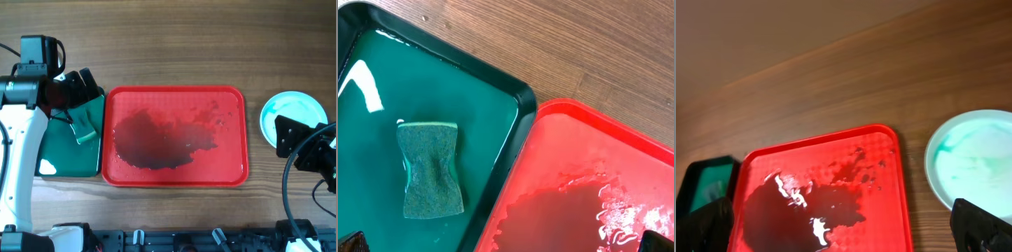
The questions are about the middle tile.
**How far apart are the fingertips and the green sponge at <431, 169>? A rough figure will do.**
around 169mm

